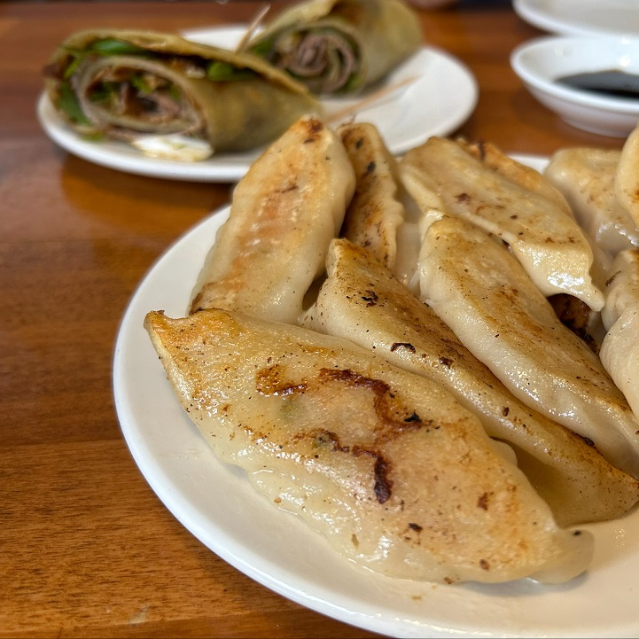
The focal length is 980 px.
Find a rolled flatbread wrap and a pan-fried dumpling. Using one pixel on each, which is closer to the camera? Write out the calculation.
Rolled flatbread wrap: at (169, 89), depth ≈ 37.2 cm
Pan-fried dumpling: at (362, 450), depth ≈ 21.9 cm
Compare the depths: 21.9 < 37.2
Closer to the camera: pan-fried dumpling
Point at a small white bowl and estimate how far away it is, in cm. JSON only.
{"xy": [629, 62], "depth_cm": 41.3}
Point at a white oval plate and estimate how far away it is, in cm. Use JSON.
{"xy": [389, 113], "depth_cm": 39.9}
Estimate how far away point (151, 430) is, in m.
0.230
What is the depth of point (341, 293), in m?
0.239
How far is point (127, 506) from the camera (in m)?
0.241
